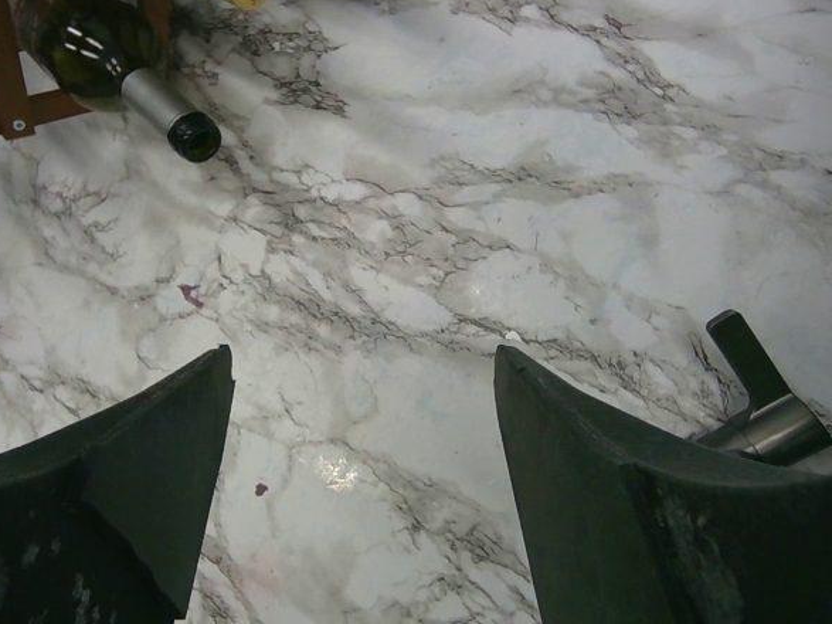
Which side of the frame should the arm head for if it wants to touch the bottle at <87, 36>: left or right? left
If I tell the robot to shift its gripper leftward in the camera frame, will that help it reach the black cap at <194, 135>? yes
